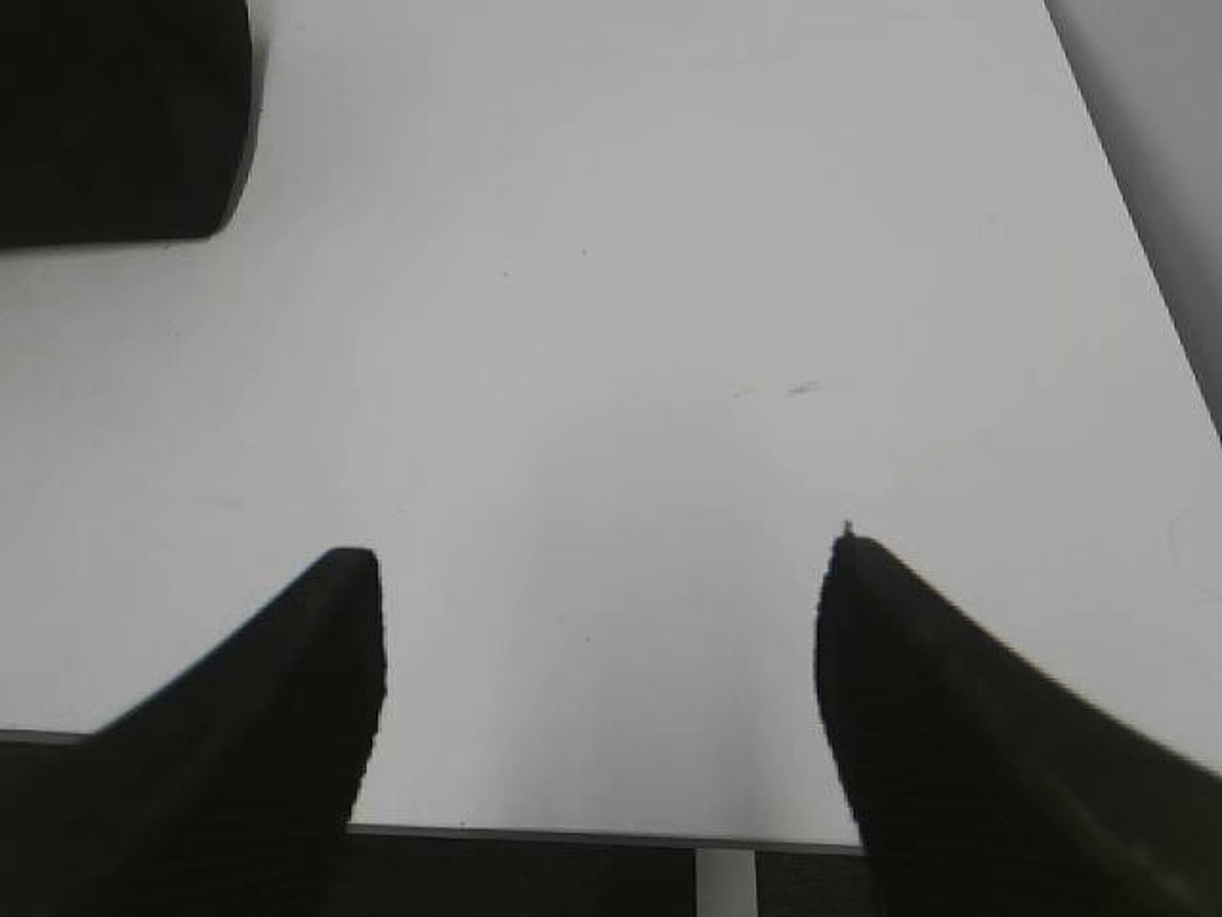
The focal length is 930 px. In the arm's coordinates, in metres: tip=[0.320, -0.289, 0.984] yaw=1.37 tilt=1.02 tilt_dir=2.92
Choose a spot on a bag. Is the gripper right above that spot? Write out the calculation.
Bag: pixel (115, 115)
Going straight down, the gripper lands at: (572, 876)
Offset right in the image ≈ -0.189 m
Offset up in the image ≈ 0.277 m
Image right, in the arm's axes = (cos(yaw), sin(yaw)) = (cos(1.37), sin(1.37)) = (0.199, 0.980)
Image up, in the arm's axes = (-sin(yaw), cos(yaw)) = (-0.980, 0.199)
Move = offset right × image right + offset up × image up = -0.189 × (0.199, 0.980) + 0.277 × (-0.980, 0.199) = (-0.309, -0.130) m
Target = tip + move = (0.320, -0.289) + (-0.309, -0.130) = (0.011, -0.419) m
Length of the move = √((-0.309)² + (-0.130)²) = 0.335 m
Lined up (within 0.02 m)? 0.335 ≥ 0.02, so no
